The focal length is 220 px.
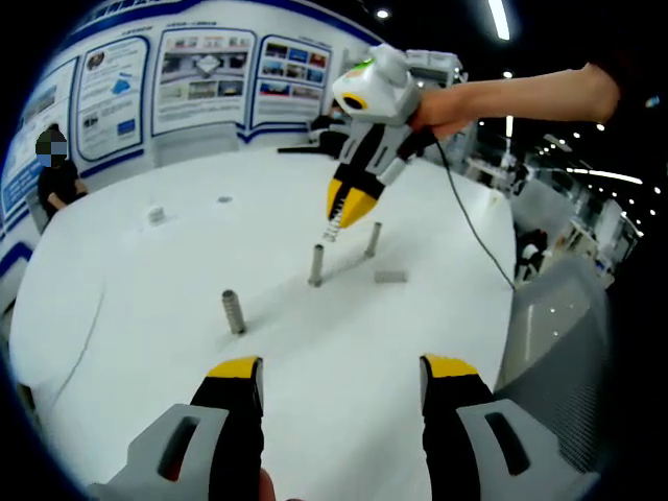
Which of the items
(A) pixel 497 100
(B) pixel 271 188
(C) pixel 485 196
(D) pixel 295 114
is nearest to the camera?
(A) pixel 497 100

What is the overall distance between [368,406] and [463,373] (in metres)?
0.127

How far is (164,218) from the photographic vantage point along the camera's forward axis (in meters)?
0.350

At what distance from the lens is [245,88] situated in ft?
5.078

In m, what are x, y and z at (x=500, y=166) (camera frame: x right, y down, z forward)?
(4.107, -2.253, 4.161)

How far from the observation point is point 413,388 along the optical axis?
0.185 meters

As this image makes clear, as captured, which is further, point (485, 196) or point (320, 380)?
point (485, 196)

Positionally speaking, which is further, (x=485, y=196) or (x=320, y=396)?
(x=485, y=196)

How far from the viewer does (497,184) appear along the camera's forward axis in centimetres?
431.0

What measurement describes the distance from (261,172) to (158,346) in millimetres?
607

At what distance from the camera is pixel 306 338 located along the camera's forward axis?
0.221m

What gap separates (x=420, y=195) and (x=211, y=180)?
67.6 centimetres

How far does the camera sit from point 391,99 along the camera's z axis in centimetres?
16.5

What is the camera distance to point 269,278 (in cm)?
28.5

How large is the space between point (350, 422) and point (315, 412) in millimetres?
31

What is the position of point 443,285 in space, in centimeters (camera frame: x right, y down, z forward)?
(16.9, 4.8, 32.7)

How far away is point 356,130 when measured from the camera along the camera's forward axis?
0.772 feet
